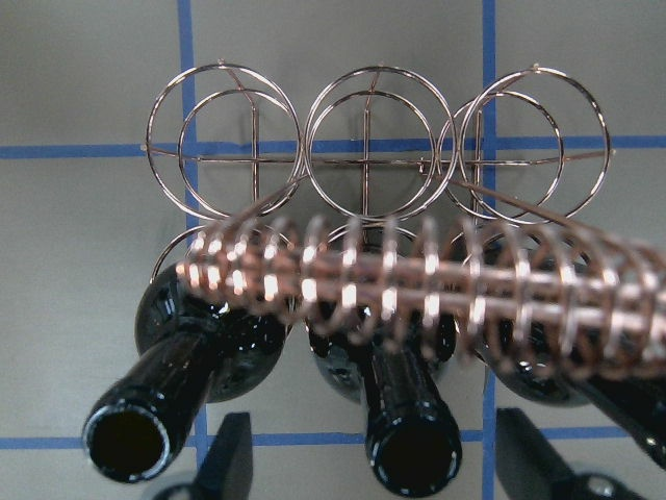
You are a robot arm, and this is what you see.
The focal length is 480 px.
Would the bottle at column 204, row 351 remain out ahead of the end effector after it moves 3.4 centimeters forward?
No
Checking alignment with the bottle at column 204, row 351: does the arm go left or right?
left
